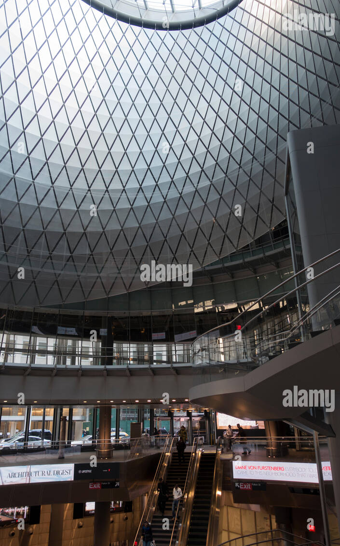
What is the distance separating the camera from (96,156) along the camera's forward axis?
134 feet

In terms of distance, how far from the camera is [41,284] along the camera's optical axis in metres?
38.8

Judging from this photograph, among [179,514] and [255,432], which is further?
[255,432]

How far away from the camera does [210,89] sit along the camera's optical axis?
130ft

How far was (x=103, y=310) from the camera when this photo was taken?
136ft

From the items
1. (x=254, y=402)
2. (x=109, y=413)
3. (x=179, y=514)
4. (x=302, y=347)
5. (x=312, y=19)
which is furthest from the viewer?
(x=109, y=413)

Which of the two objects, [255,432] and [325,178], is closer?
[325,178]

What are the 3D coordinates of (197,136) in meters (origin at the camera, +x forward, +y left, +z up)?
(40.74, -2.78, 13.80)

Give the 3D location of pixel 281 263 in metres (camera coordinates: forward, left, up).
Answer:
(37.09, -10.45, 0.85)

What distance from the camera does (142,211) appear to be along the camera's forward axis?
137 feet

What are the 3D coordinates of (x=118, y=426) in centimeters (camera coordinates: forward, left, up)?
(4584, 616, -1829)

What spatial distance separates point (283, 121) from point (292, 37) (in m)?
6.01

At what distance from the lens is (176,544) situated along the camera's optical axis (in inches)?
716

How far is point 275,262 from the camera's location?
123 ft

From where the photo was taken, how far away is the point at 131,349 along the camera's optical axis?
3453 cm

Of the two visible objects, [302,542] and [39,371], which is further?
[39,371]

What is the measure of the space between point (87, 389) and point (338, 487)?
83.0ft

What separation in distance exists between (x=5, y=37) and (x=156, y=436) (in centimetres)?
3464

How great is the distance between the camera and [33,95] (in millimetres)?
36373

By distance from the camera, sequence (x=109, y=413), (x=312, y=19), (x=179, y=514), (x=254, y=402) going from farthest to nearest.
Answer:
(x=109, y=413)
(x=312, y=19)
(x=179, y=514)
(x=254, y=402)

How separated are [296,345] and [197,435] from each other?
103 ft

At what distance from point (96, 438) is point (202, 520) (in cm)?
2990

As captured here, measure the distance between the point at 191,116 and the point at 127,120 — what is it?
6547 mm
